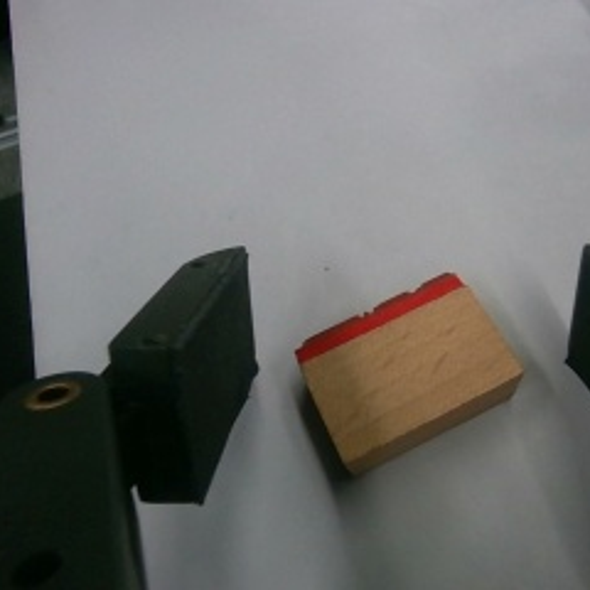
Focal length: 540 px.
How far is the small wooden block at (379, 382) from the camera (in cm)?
9.5
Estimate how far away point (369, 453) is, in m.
0.090
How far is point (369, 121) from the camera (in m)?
0.141
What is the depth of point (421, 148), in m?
0.136
